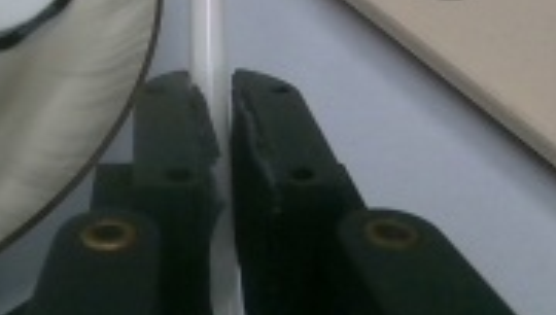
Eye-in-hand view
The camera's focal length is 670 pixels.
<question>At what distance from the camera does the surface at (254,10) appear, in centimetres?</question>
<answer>Approx. 20.9 centimetres</answer>
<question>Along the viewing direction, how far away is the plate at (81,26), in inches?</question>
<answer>Approx. 6.7 inches</answer>
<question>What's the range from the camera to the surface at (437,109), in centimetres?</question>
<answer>Approx. 21.4 centimetres</answer>
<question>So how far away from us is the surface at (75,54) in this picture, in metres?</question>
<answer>Approx. 0.168 metres</answer>
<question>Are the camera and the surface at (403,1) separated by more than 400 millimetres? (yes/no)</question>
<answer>No</answer>
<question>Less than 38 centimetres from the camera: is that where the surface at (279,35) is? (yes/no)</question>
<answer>Yes</answer>
